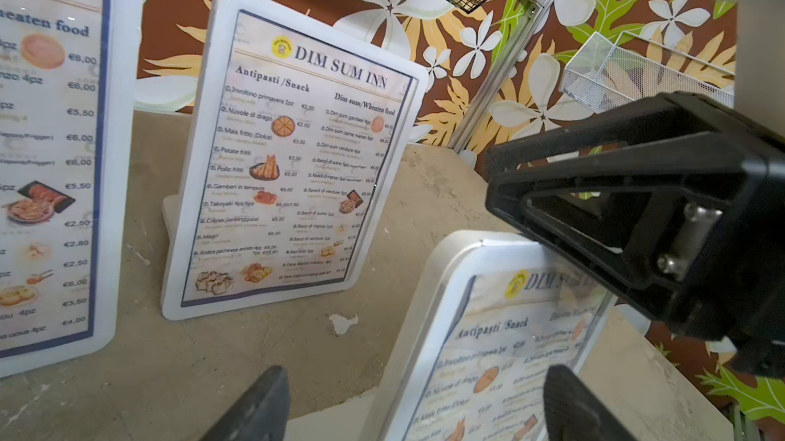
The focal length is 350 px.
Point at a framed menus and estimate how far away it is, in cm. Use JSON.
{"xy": [307, 102], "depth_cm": 25.0}
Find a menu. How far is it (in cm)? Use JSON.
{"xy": [524, 327], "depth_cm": 15.7}
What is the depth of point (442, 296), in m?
0.119
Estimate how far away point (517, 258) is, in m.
0.134
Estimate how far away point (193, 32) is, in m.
0.439
